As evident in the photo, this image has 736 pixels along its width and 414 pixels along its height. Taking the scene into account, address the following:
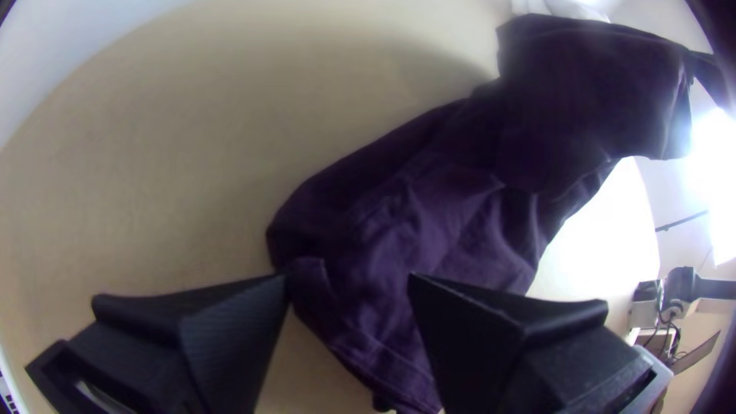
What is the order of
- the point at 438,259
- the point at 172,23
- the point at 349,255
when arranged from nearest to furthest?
the point at 349,255, the point at 438,259, the point at 172,23

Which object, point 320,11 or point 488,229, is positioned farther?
point 320,11

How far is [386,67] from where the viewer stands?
211 mm

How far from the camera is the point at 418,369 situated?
5.20 inches

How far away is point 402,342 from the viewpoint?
0.444ft

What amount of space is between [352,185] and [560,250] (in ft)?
0.739

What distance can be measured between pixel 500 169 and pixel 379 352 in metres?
0.144

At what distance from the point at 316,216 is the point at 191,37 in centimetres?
22.9

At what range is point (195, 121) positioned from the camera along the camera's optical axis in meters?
0.170

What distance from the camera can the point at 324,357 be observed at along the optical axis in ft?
0.494

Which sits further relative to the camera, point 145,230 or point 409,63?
point 409,63

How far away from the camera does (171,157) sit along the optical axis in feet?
0.527

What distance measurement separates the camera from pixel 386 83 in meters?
0.206

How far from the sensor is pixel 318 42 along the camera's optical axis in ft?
0.673

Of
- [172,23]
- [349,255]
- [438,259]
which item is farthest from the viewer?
[172,23]

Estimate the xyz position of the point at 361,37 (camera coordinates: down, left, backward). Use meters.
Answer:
(-0.169, -0.012, -0.216)

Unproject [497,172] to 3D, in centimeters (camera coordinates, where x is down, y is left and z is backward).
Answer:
(-2.8, -10.4, -16.4)

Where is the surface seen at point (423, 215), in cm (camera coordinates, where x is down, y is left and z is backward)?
(0.2, -4.5, -15.8)

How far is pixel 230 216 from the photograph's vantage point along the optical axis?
160 millimetres

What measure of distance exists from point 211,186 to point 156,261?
0.067 metres

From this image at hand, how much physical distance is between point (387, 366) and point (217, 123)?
199mm

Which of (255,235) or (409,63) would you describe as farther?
(409,63)

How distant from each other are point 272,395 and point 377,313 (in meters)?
0.094
